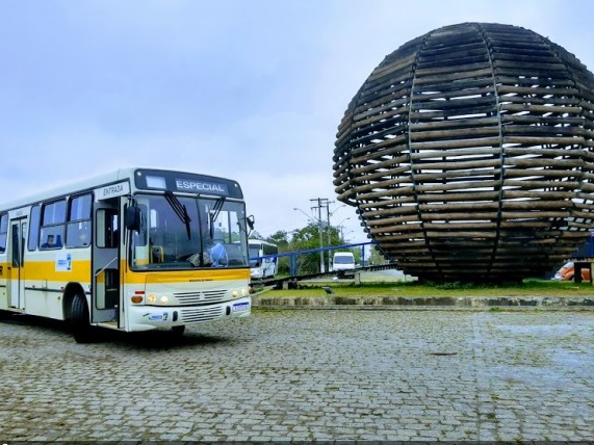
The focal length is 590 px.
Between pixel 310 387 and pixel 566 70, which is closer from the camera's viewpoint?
pixel 310 387

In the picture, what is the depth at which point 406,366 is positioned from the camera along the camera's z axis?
7.37 meters

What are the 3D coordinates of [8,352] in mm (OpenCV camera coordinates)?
(-4481, 2030, 9089)

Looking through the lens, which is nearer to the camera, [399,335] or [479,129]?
[399,335]

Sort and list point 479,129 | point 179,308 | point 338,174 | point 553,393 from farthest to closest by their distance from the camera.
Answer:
point 338,174 → point 479,129 → point 179,308 → point 553,393

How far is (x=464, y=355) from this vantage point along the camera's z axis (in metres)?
8.05

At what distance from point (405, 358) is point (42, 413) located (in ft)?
15.0

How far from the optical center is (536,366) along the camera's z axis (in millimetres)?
7187

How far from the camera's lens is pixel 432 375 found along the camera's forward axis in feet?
22.3

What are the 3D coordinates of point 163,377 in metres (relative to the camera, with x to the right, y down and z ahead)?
(-1.58, 1.84, 6.94)

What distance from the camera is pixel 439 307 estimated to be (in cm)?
1400

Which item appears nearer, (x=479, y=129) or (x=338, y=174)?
(x=479, y=129)

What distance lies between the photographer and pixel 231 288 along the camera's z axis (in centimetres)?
953

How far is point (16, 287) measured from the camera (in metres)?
12.3

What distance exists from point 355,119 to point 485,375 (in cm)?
1051

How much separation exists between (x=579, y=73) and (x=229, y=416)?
14.0 m

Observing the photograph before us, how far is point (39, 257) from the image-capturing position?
1119 cm

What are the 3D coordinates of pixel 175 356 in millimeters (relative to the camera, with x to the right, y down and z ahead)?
(-1769, 1942, 8533)

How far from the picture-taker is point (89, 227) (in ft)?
31.5

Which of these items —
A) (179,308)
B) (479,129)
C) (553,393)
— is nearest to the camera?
(553,393)

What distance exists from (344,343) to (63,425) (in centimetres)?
507

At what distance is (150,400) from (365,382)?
232 centimetres

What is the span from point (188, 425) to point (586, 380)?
4.32 meters
